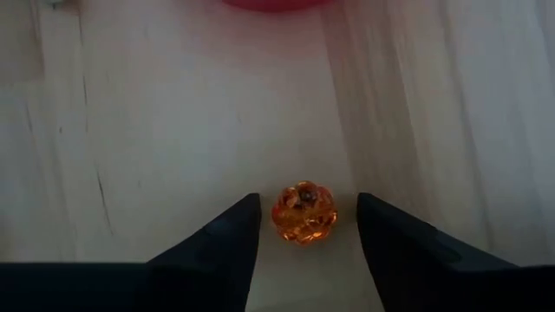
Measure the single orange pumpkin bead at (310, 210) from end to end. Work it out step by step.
Real size ≈ 2.4 cm
Edge pixels: (275, 226), (333, 200)
Size in pixels = √((333 - 275)² + (226 - 200)²) = 64 px
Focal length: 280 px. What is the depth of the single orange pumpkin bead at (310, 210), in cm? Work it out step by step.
Depth = focal length × real size / size in pixels = 280 × 2.4 / 64 = 10.5 cm
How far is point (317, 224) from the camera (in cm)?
10.3
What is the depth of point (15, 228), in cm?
10.8
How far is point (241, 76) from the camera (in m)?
0.11
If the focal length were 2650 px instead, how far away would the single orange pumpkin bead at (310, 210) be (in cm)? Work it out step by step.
Depth = focal length × real size / size in pixels = 2650 × 2.4 / 64 = 99.4 cm
